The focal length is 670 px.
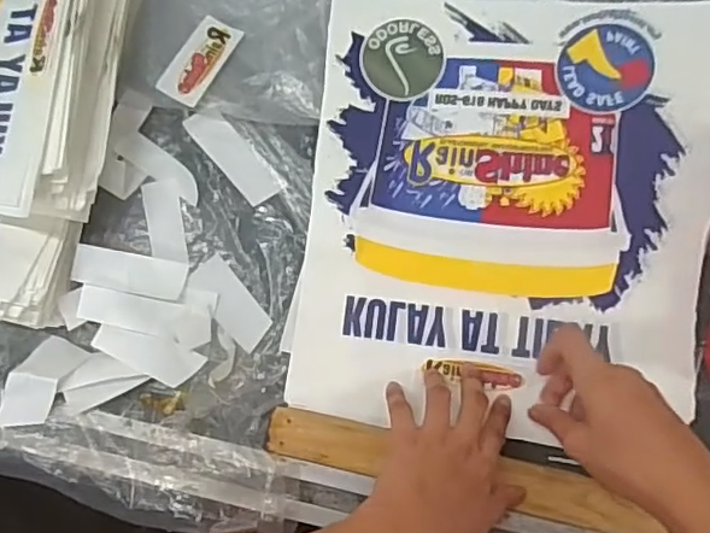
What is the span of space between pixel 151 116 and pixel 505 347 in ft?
1.243

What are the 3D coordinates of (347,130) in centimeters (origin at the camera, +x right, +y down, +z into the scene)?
(-1.1, -11.9, 61.1)

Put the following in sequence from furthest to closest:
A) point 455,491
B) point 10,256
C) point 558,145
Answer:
point 558,145
point 10,256
point 455,491

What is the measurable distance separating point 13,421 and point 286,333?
0.816ft

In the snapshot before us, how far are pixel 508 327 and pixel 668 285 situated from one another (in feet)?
0.433

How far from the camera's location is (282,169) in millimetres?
609

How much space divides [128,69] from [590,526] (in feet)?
1.778

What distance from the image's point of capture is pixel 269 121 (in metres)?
0.614

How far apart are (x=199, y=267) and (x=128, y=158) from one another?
0.123 meters

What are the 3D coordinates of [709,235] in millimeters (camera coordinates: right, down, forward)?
(283, -22, 599)

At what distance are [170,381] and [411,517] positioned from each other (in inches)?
9.45

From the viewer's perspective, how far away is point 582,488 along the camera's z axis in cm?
53.3

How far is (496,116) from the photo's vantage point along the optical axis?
619 mm

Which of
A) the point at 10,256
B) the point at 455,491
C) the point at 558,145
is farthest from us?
the point at 558,145

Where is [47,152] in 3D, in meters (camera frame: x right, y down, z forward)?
(-0.245, -0.090, 0.511)

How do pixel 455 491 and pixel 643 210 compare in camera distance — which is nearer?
pixel 455 491

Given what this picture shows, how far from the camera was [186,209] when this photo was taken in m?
0.602

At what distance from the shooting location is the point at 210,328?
1.892ft

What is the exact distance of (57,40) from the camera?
526 millimetres

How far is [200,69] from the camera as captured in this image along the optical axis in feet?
1.991

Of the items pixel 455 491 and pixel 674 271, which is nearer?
pixel 455 491

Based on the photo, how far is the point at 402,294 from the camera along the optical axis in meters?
0.591

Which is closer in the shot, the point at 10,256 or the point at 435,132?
the point at 10,256
